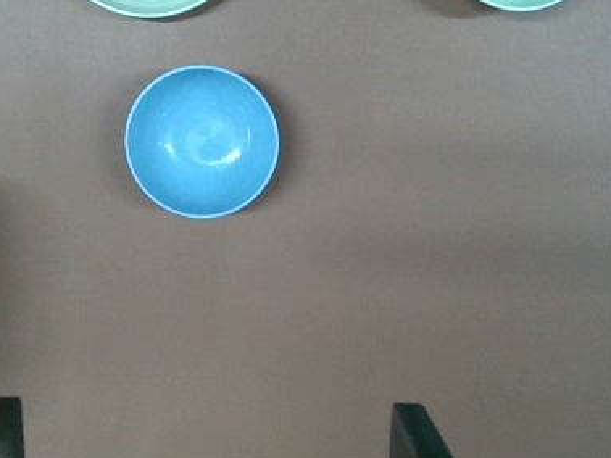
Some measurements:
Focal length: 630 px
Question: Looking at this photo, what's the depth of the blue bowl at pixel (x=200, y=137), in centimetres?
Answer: 59.3

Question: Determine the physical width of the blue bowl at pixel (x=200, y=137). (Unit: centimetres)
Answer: 13.8

